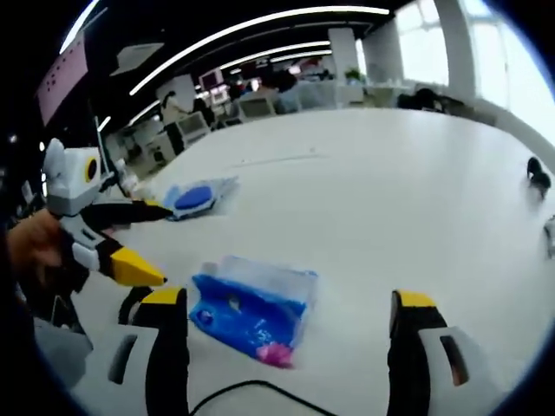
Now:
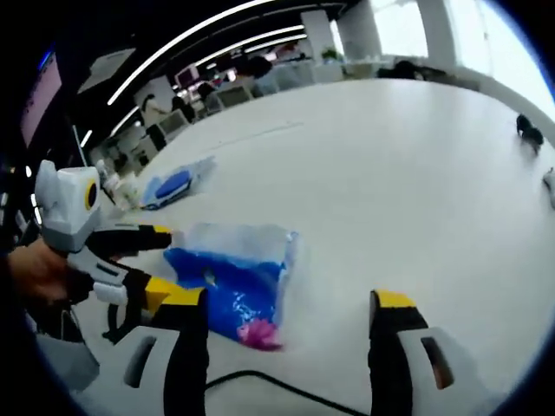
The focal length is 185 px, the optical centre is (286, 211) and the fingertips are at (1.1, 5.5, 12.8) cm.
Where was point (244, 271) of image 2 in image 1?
[271, 304]
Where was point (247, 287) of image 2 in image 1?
[269, 316]
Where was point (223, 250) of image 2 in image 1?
[250, 283]
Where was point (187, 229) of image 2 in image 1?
[218, 260]
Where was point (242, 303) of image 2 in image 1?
[263, 329]
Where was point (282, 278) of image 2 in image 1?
[304, 315]
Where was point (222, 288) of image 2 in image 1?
[245, 313]
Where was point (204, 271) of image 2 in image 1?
[229, 297]
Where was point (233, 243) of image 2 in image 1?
[260, 279]
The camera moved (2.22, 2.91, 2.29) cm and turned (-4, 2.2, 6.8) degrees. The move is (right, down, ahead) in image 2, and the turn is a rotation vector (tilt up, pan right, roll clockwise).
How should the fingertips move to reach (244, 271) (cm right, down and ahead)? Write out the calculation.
Same point in image 1: (271, 304)
Lens distortion: small
Corrected for the turn = (271, 304) rotated by (4, -2.2, -6.8) degrees = (274, 290)
Parallax in x = 274 - 244 = 30 px
Pixels from centre = 274 - 286 = -12 px
Depth = (focal length × move right - pixels from centre × move ahead) / parallax = (185 × 2.22 - (-12) × 2.29) / 30 = (410.7 - (-27.48)) / 30 = 438.18 / 30 = 14.6 cm
Right of the camera ≈ -3.4 cm
Down from the camera ≈ 5.1 cm
From the fingertips = (right, down, depth) - fingertips = (-3.4, 5.1, 14.6) - (1.1, 5.5, 12.8) = (-4.5, -0.4, 1.8) cm
If I closed now, would that point be between the fingertips? no
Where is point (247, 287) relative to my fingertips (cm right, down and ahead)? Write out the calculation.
Same point in image 1: (269, 316)
Lens distortion: too large to triangulate
Depth ≈ 14.1 cm
Right of the camera ≈ -3.2 cm
Down from the camera ≈ 6.3 cm
From the fingertips = (right, down, depth) - fingertips = (-3.2, 6.3, 14.1) - (1.1, 5.5, 12.8) = (-4.3, 0.8, 1.3) cm
If I closed now, would that point be between the fingertips? maybe
